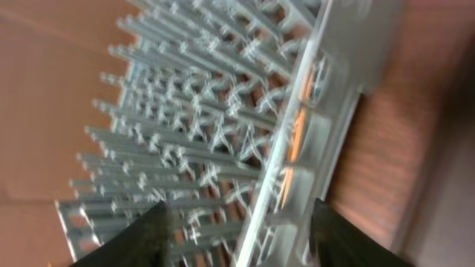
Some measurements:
> i need the depth for the dish rack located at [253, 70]
In cm, please. Format: JSON
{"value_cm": 28.5}
> Before grasping, in my camera's picture, do I need to go up or down to point straight at the dish rack? Format: JSON
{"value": "up"}
> The gripper needs to line up with the dish rack; what side-to-side move does that take (cm)? Format: JSON Use signs: + is right.
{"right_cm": 2.0}
